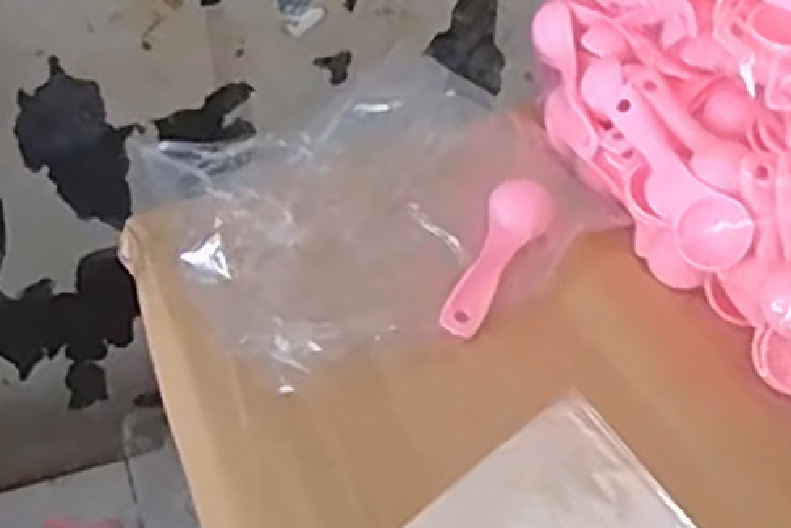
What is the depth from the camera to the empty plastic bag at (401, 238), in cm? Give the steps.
Opposite edges: (183, 281), (548, 143)
Real size across the view: about 21.5 cm
Apparent size = sqrt((548 - 183)^2 + (281 - 143)^2) = 390 px
Focal length: about 1010 px
Depth = focal length * real size / apparent size = 1010 * 21.5 / 390 = 55.7 cm
